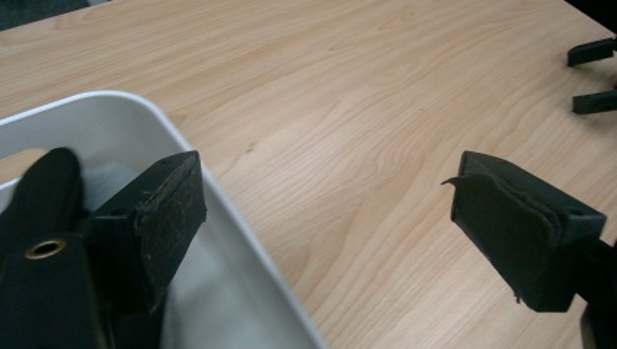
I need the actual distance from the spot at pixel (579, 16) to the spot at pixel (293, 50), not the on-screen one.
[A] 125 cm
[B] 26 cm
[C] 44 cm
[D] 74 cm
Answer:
C
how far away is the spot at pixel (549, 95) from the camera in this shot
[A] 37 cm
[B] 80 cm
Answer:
A
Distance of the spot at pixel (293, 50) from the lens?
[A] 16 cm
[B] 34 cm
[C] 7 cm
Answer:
B
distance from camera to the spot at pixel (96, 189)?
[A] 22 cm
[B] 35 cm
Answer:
A
